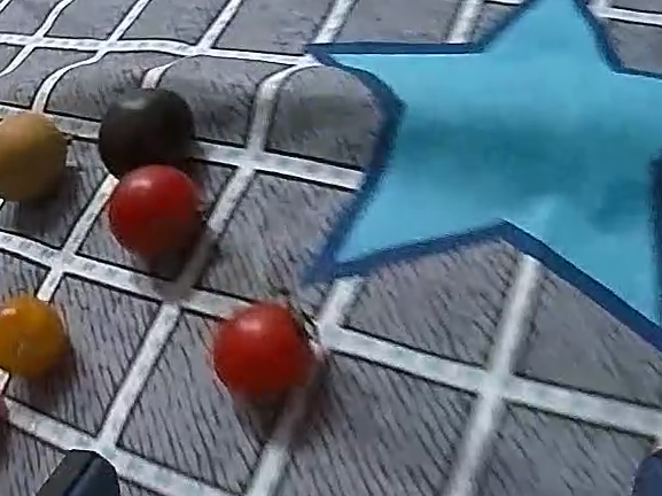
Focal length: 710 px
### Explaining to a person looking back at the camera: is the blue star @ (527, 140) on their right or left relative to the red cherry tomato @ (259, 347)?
left

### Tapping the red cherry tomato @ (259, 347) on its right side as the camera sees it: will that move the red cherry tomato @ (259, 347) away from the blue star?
yes

